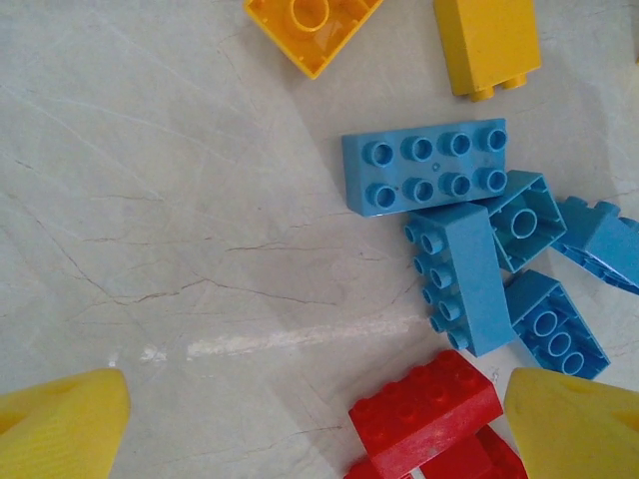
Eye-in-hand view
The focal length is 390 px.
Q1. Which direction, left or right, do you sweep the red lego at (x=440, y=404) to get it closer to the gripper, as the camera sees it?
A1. left

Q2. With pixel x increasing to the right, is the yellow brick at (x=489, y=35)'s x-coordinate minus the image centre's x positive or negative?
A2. positive

